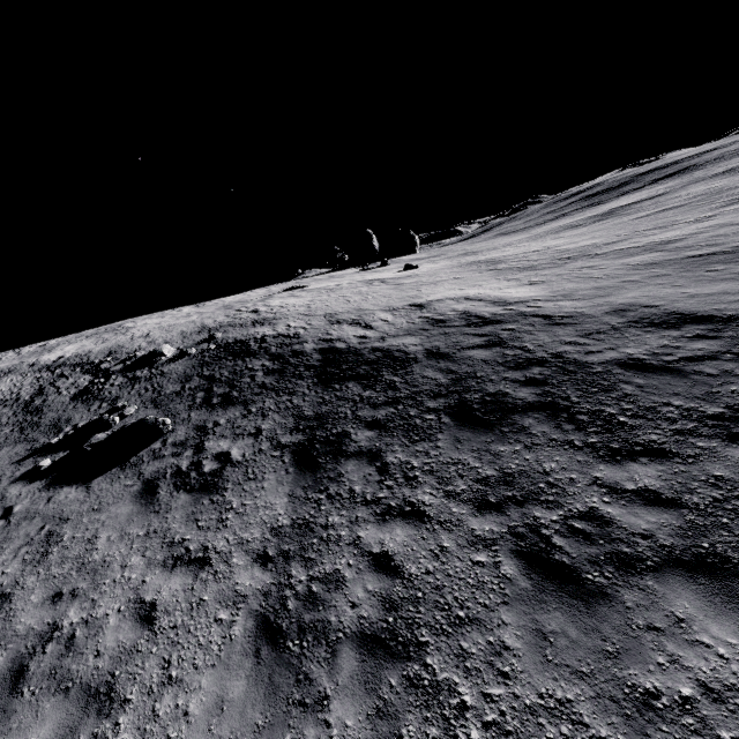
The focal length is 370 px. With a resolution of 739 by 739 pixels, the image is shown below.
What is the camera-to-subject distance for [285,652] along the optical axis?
16.7ft

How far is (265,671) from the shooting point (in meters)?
4.95

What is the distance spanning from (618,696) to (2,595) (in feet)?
34.6

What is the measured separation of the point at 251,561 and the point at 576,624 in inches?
204

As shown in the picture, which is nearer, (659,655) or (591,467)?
(659,655)

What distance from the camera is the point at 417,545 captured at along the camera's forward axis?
5980 mm

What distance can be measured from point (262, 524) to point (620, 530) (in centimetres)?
620

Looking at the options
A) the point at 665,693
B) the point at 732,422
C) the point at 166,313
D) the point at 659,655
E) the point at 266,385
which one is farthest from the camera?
the point at 166,313

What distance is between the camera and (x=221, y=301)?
41969 mm

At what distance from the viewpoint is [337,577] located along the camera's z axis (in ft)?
19.3

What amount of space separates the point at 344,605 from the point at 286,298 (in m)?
26.0

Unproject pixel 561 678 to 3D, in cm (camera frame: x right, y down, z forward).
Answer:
(205, 329, 393)

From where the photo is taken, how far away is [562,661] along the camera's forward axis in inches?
160

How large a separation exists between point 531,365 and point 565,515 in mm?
5161

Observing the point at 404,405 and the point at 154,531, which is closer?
the point at 154,531

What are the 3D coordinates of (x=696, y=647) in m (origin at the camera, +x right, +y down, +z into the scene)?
(3.36, 2.85, 3.79)

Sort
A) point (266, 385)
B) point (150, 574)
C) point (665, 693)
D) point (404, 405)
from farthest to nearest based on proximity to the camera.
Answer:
point (266, 385)
point (404, 405)
point (150, 574)
point (665, 693)

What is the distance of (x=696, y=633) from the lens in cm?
389

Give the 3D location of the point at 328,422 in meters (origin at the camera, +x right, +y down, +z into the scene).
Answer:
(-1.16, 1.49, 10.45)

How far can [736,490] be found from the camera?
5.12m

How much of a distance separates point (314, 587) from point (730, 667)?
4956mm

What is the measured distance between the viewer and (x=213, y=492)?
28.9 ft

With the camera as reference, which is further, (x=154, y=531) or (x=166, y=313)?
(x=166, y=313)
